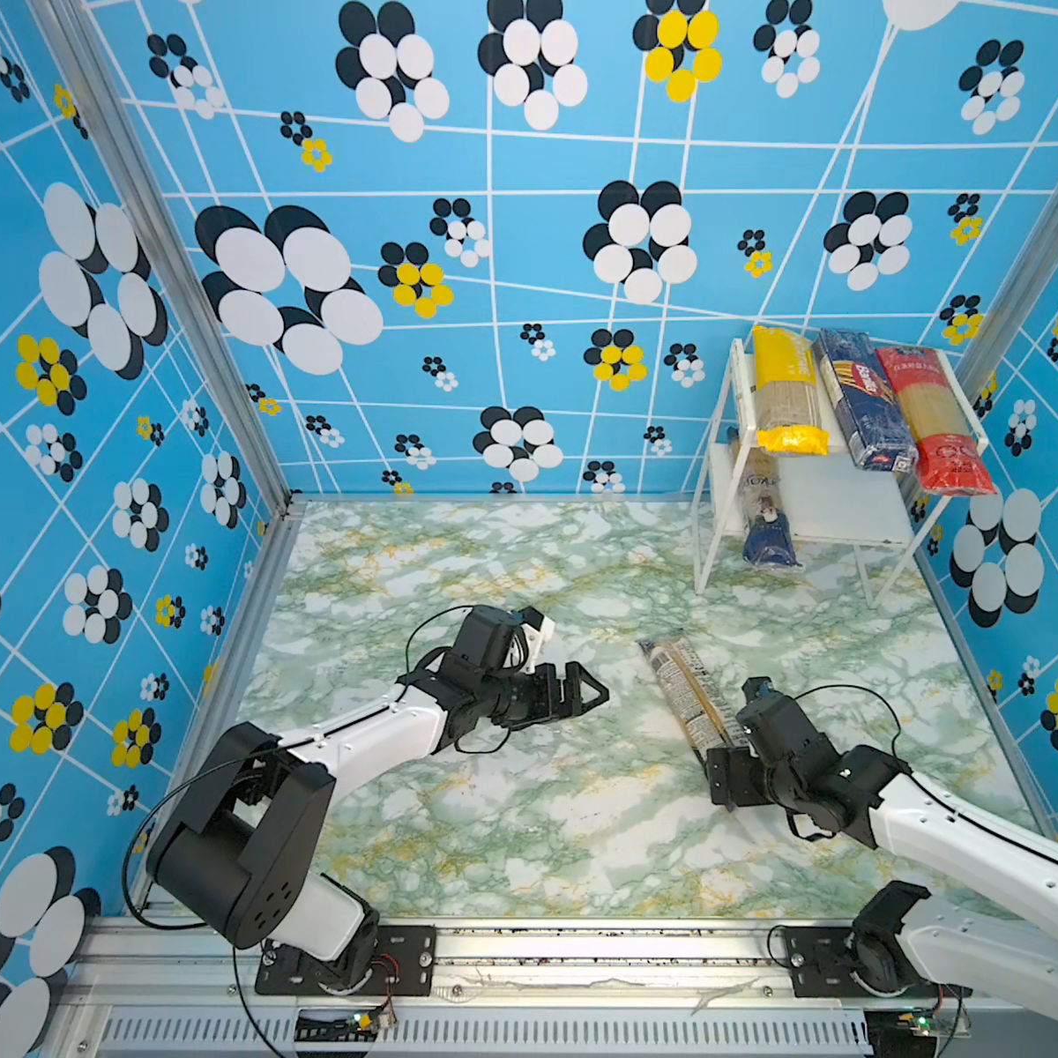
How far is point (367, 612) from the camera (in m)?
1.070
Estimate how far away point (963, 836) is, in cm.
51.9
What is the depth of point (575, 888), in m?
0.805
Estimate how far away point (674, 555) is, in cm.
114.1
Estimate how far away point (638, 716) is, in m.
0.950
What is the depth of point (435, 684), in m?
0.672
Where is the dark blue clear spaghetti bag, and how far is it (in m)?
(770, 538), 0.900 m
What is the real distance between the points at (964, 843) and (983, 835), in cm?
1.5
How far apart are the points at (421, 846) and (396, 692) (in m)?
0.323
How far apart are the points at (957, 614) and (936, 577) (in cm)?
8.7
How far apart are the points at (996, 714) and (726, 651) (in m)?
0.420
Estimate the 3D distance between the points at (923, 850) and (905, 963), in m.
0.180
